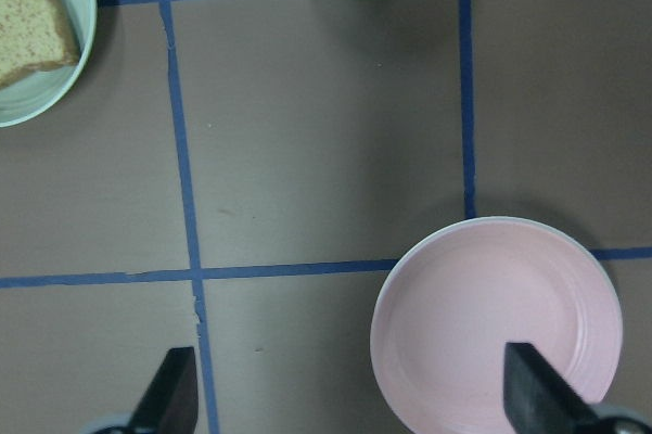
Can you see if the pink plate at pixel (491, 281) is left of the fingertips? No
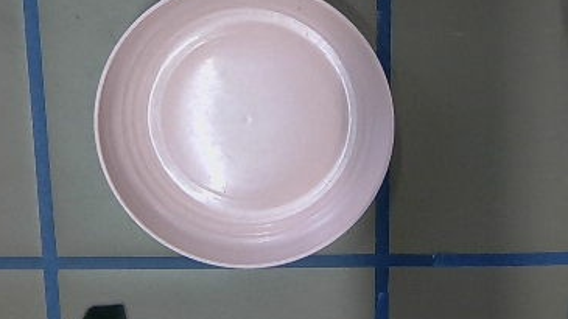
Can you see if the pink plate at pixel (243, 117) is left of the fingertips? Yes
